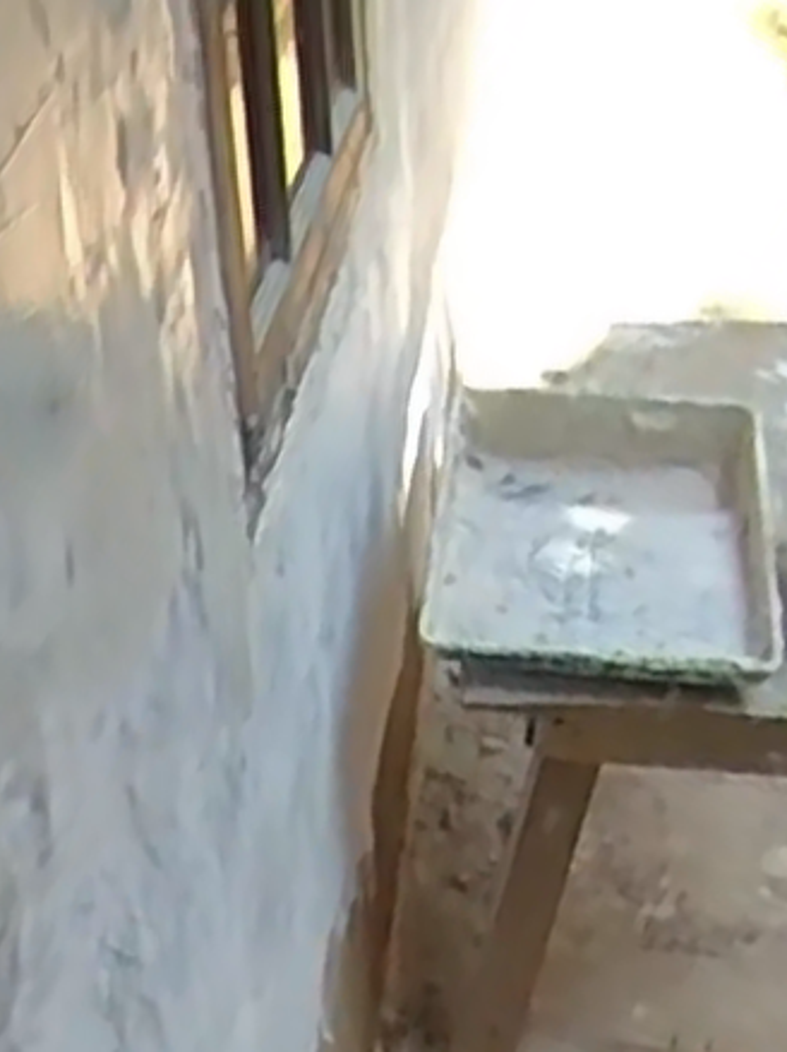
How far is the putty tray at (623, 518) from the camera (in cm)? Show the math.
Opposite edges: (432, 538), (773, 538)
Actual span ≈ 29.2 cm
Apparent span = 773 - 432 = 341 px
Focal length ≈ 1620 px
Distance = focal length · actual span / apparent span = 1620 · 29.2 / 341 = 138.7 cm
